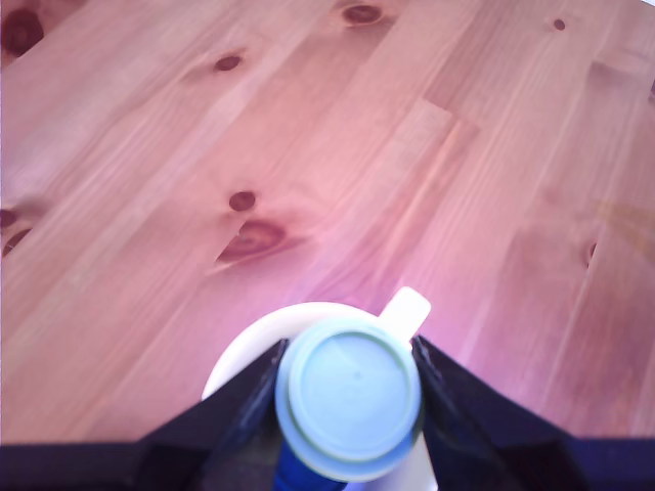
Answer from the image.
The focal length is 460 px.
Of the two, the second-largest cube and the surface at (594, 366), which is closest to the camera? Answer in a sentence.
The camera can't see the second-largest cube from here.
How far is the green capsule at (350, 397) from the surface at (7, 32)? Measure in inches. No need to be exact. Tell me briefly.
~14 inches
Checking: how far is the surface at (437, 243) from my camera right now? Measure in inches. No need to be exact. Tell me briefly.
Maybe 11 inches.
